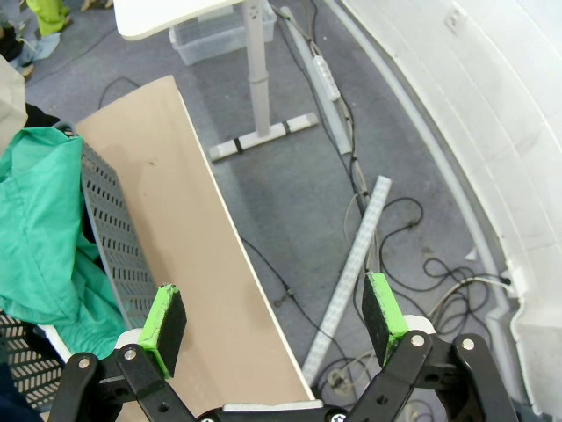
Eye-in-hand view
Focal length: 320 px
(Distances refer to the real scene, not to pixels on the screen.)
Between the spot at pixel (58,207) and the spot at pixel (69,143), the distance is 0.06 m.
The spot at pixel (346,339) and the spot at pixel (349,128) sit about 0.91 m from each other.
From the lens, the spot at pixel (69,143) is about 0.26 m away.
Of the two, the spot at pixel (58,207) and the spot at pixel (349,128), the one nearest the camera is the spot at pixel (58,207).
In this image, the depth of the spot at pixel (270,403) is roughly 0.35 m.
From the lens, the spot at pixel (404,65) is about 1.36 m away.
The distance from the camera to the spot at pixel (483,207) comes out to 1.23 m.
